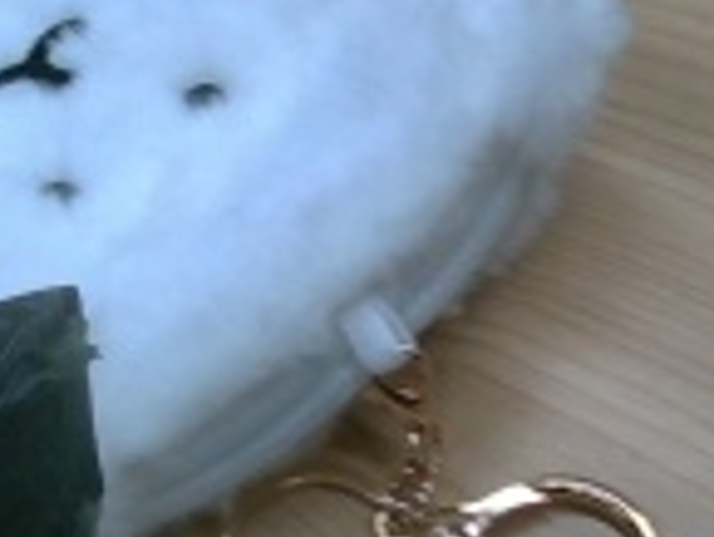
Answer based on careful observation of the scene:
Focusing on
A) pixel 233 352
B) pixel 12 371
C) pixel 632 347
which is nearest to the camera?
pixel 12 371

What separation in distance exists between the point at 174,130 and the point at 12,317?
0.078 meters

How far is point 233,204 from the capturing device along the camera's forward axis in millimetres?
142

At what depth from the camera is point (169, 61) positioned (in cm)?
17.0

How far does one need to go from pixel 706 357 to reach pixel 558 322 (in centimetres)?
2.2

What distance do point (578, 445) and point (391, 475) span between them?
0.085 feet

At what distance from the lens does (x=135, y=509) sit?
0.133 meters

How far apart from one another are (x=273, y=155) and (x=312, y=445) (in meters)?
0.041

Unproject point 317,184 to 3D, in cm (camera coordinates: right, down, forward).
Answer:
(-0.5, -1.1, 13.9)

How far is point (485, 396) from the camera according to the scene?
6.00 inches

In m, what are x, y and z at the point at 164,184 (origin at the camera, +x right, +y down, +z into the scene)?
(-0.027, -0.012, 0.153)

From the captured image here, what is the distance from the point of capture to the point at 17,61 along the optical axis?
178 mm

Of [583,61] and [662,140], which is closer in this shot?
[583,61]

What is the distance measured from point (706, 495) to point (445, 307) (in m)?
0.042

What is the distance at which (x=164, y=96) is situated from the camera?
16.7cm

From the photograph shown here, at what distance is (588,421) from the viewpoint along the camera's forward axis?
0.146 metres

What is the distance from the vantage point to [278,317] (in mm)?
131

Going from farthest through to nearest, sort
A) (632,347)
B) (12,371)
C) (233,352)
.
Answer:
(632,347) → (233,352) → (12,371)

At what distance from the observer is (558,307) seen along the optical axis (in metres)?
0.157

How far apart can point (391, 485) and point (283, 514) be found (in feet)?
0.052

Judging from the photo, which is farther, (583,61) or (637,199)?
(637,199)

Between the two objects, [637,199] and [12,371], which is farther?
[637,199]

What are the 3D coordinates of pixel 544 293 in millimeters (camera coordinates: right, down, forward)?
(28, 4, 159)
